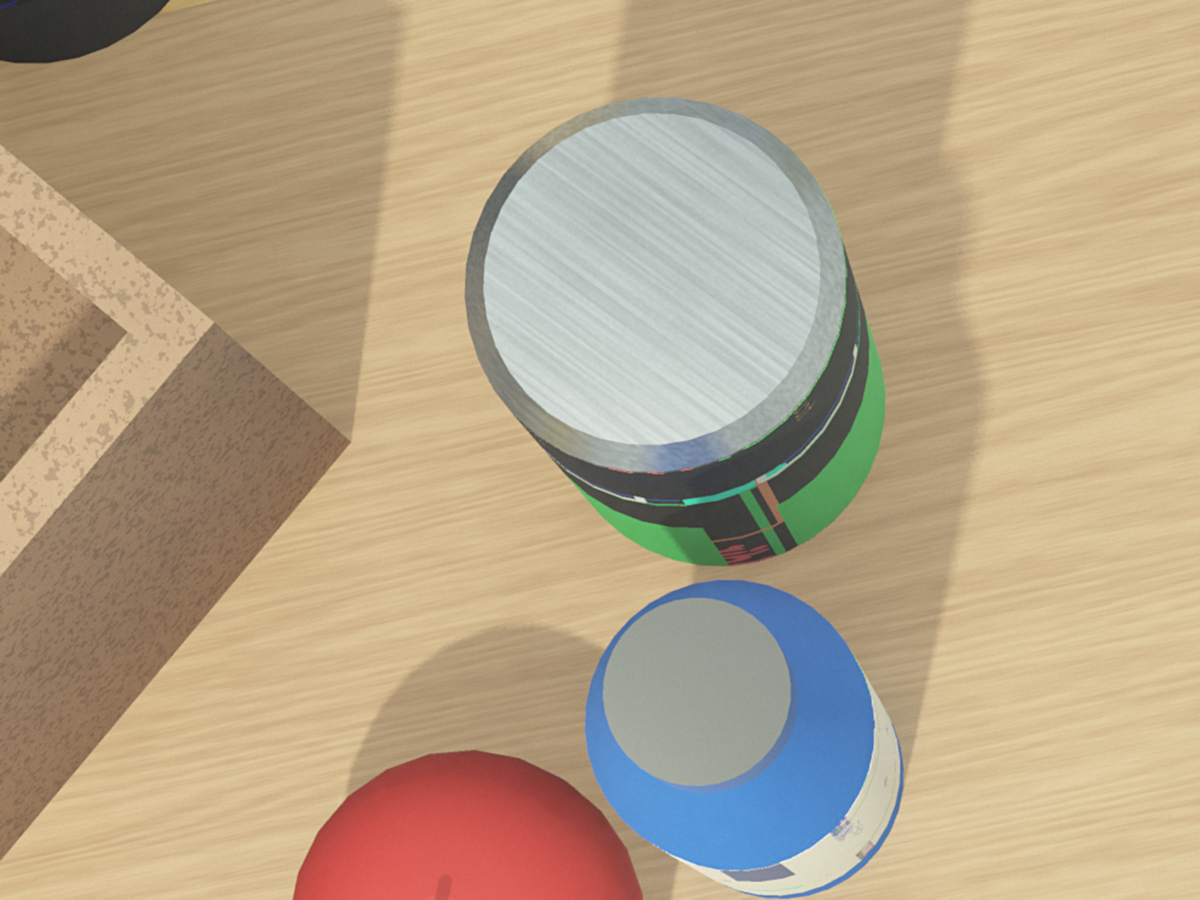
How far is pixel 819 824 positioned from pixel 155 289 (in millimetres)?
148

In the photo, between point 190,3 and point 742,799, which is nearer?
point 742,799

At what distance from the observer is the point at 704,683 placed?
0.59 metres

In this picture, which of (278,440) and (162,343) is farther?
(278,440)

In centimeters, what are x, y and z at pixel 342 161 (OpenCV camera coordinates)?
(-5.4, -6.0, 77.8)

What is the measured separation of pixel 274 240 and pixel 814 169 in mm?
113

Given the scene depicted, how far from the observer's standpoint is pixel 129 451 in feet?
2.16

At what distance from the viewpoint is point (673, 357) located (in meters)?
0.64

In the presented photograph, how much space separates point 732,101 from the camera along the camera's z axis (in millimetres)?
769

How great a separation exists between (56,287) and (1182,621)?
0.24m

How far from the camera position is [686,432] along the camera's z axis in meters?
0.63

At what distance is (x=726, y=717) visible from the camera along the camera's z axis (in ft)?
1.95

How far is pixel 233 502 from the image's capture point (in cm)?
72.9

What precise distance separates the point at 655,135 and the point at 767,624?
88 mm

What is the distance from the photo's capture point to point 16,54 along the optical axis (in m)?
0.78

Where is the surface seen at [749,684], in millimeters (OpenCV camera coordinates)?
(24, 37, 593)

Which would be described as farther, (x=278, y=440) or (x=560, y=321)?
(x=278, y=440)
